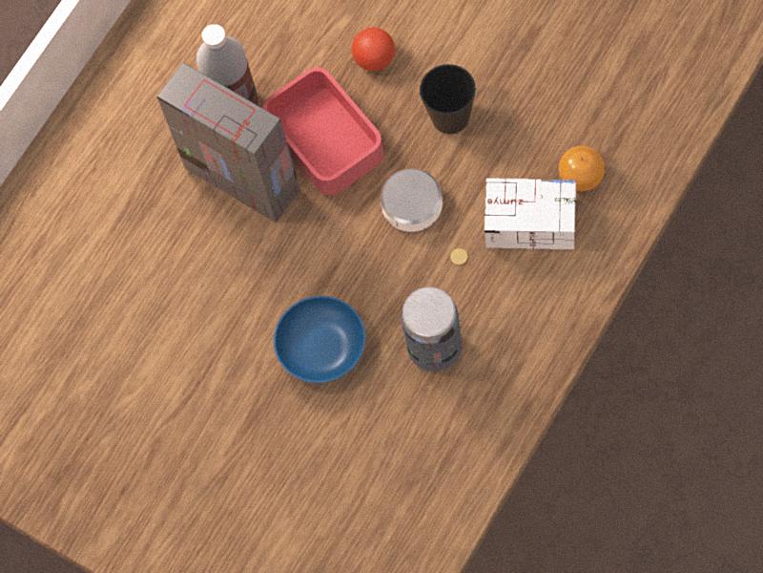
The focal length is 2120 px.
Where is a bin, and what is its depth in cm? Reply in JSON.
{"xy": [325, 131], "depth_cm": 303.2}
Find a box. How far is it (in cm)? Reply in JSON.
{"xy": [529, 214], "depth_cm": 289.3}
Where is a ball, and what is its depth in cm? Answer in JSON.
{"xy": [373, 49], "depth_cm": 301.1}
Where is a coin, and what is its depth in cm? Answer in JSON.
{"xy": [459, 256], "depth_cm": 294.5}
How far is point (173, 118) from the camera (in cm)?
286.1
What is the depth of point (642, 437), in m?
3.527
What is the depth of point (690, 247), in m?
3.645
